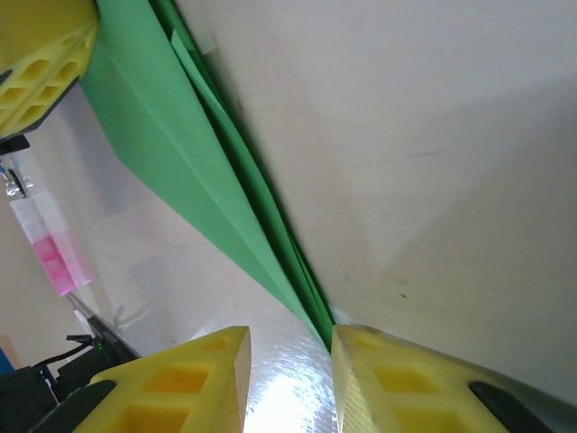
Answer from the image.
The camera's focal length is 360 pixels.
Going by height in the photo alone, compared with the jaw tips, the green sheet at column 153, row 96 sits higher.
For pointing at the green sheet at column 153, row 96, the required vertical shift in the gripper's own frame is up.
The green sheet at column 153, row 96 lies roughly 8.8 centimeters from the fingertips.
